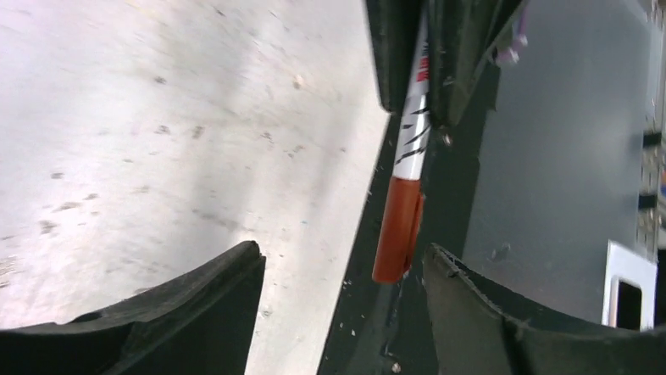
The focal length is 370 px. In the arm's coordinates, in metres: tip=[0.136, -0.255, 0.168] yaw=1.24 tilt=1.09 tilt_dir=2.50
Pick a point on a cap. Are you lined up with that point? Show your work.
Cap: at (397, 227)
Going straight down, the gripper lands at: (245, 250)
Error right in the picture: about 0.012 m
Error up in the picture: about 0.008 m
Picture right, in the arm's axes = (cos(yaw), sin(yaw)) = (cos(1.24), sin(1.24)) = (0.325, 0.946)
Picture up, in the arm's axes = (-sin(yaw), cos(yaw)) = (-0.946, 0.325)
Move = error right * picture right + error up * picture up = 0.012 * (0.325, 0.946) + 0.008 * (-0.946, 0.325) = (-0.004, 0.014) m
Goal = tip + move = (0.136, -0.255) + (-0.004, 0.014) = (0.132, -0.241) m
Distance to move = sqrt((-0.004)^2 + 0.014^2) = 0.015 m
Lined up (within 0.02 m)? 0.015 < 0.02, so yes
